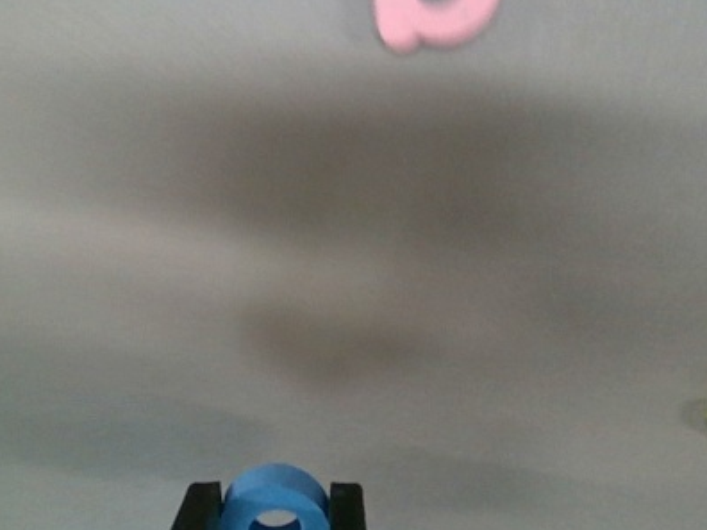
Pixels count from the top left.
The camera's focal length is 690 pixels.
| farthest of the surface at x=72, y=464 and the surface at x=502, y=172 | The surface at x=72, y=464. |
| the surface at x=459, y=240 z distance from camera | 6.3 in. |
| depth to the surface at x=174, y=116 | 5.9 in. |
